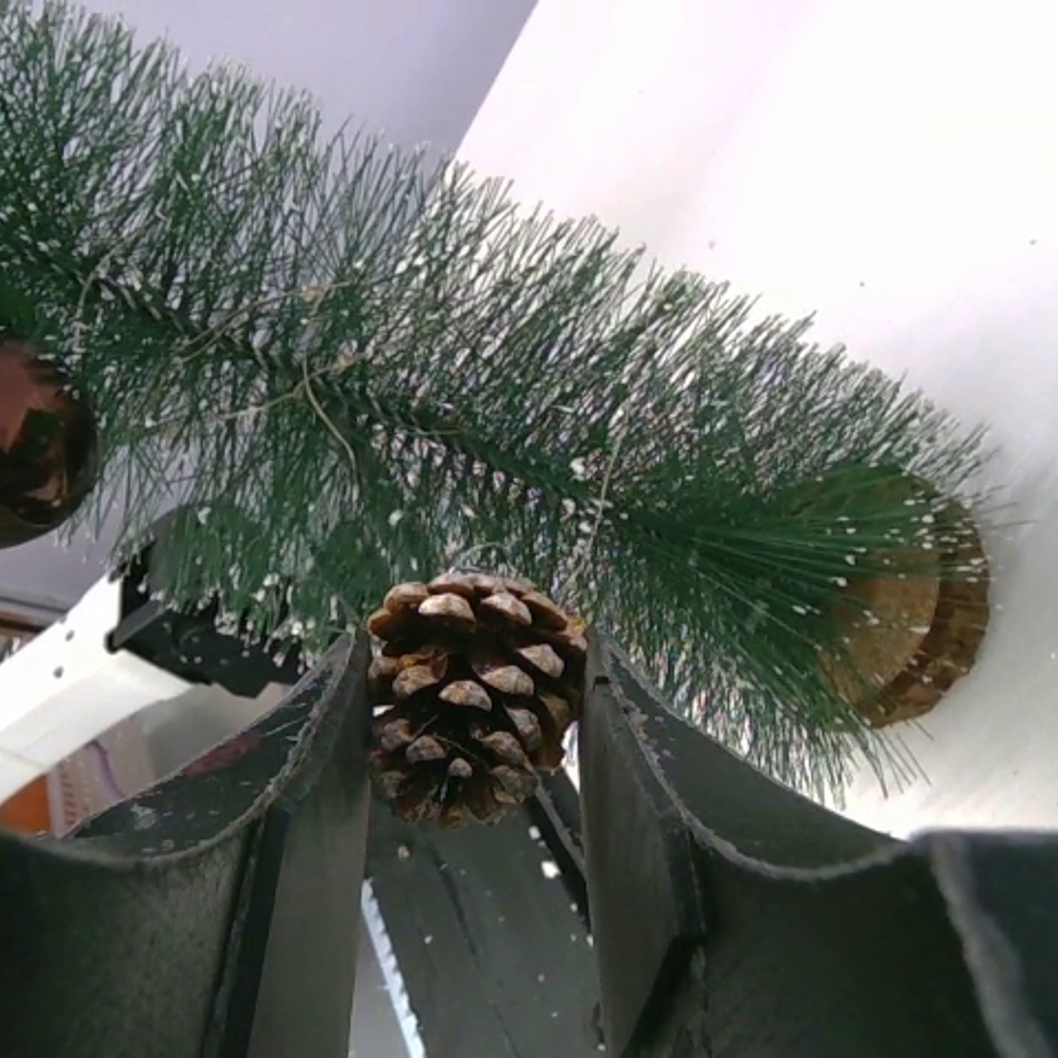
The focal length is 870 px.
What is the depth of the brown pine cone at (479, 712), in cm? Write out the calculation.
Physical size ≈ 3.8 cm
Edge pixels: (479, 571), (479, 818)
Size in the image = 818 - 571 = 247 px
Depth = focal length * physical size / size in the image = 870 * 3.8 / 247 = 13.4 cm
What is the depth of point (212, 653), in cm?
42.8
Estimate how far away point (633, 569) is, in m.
0.212
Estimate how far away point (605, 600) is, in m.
0.213
